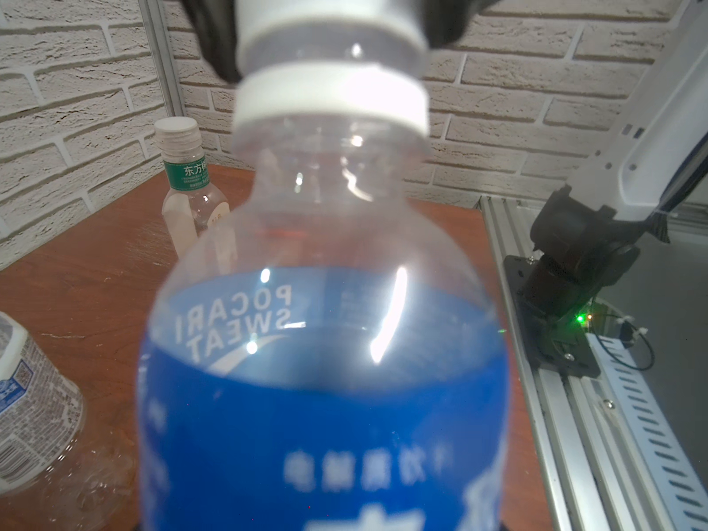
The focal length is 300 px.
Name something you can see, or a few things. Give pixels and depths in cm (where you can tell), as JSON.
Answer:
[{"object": "blue-labelled clear plastic bottle", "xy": [314, 413]}, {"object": "green neck band", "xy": [187, 175]}, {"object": "small white screw cap", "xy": [178, 131], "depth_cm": 26.4}]

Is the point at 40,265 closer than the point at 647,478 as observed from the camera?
No

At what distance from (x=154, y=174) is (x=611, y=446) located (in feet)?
2.931

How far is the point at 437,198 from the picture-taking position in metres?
0.698

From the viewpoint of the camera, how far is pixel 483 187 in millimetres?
670

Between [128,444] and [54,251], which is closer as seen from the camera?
[128,444]

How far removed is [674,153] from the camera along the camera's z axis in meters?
0.291

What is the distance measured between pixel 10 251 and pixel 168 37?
20.12 inches

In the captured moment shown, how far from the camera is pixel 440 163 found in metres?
0.657

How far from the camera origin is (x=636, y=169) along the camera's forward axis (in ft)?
0.986

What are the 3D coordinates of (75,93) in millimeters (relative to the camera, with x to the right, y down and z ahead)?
(-493, -286, 479)

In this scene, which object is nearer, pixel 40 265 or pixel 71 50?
pixel 40 265

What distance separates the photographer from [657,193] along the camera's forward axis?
1.010 ft

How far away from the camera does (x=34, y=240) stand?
44.6cm

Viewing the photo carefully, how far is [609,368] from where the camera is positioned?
1.250ft

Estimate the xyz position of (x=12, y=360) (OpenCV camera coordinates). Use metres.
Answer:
(-0.165, 0.043, 0.123)

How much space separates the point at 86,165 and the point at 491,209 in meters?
0.793

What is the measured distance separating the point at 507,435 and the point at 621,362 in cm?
19.6
